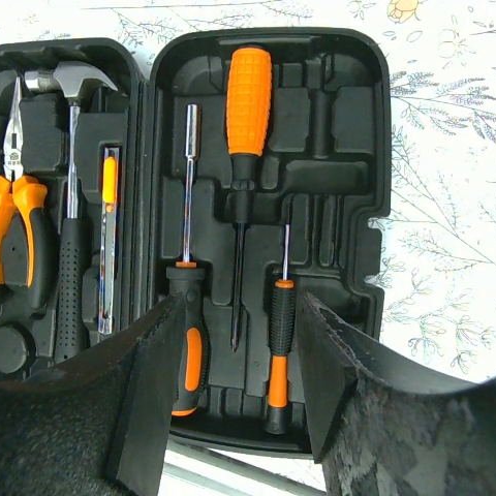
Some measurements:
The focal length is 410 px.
forward reach from fingertips to the hammer (centimeters) = 18.2
the tool case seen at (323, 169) distance along gripper axis (centimeters) = 12.2
the hammer lateral side relative to the gripper = left
approach-axis distance from the fingertips to the pliers (centimeters) = 13.1
